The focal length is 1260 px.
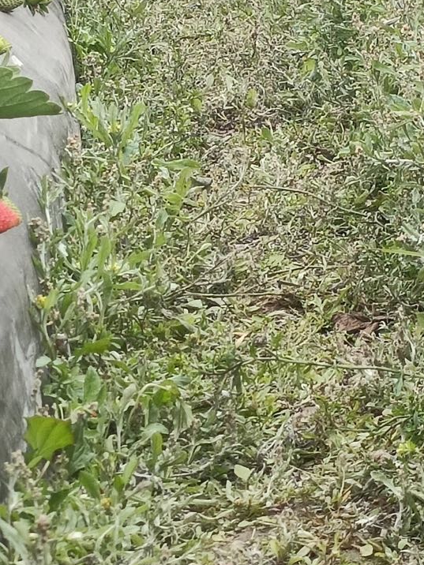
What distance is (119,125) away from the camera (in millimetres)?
4223

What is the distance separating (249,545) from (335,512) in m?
0.24

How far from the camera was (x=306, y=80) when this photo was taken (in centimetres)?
503

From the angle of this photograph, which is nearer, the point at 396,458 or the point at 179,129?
the point at 396,458

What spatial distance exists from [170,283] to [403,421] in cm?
88

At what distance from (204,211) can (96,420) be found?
143cm

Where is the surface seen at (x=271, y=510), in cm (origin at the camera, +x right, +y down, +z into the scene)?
(14, 53, 293)

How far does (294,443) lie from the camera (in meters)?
3.09

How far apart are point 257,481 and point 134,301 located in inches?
29.7

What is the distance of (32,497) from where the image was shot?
89.2 inches

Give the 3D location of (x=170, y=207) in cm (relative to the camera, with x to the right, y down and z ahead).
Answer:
(-13, -24, 398)

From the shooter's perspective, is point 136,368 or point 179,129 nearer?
point 136,368

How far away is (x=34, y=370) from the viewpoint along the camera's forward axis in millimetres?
2837

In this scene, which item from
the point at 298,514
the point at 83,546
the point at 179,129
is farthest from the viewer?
the point at 179,129

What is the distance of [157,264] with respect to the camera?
3667 mm

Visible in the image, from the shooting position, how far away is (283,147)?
15.4 ft

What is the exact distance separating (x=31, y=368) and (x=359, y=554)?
0.83 meters

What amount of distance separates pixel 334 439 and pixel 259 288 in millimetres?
870

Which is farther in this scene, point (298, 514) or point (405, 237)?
point (405, 237)

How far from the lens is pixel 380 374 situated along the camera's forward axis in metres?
3.24

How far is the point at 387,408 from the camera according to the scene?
3.14 metres

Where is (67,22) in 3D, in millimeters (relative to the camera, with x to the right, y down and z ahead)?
(-578, -1042, 5082)

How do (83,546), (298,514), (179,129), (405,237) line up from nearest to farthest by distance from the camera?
(83,546) → (298,514) → (405,237) → (179,129)
